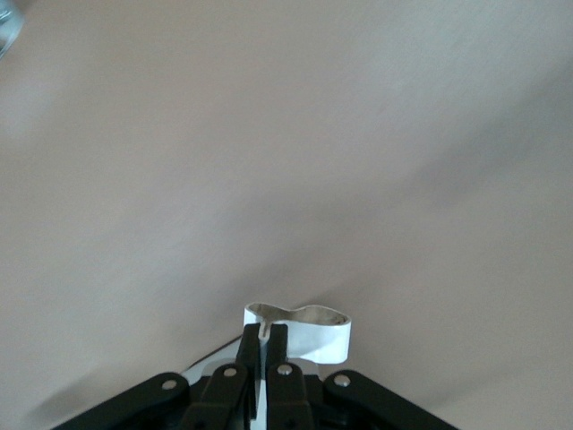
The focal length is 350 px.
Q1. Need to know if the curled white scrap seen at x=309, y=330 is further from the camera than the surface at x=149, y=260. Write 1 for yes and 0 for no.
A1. 0

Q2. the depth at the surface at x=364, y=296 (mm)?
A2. ~332 mm

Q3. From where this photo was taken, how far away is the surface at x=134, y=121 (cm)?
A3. ~34.2 cm

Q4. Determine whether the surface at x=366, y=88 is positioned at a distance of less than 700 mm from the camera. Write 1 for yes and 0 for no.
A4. 1

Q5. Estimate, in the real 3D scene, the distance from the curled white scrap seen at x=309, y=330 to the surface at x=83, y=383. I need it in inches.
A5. ~16.5 in

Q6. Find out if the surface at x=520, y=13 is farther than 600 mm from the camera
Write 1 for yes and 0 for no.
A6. 0

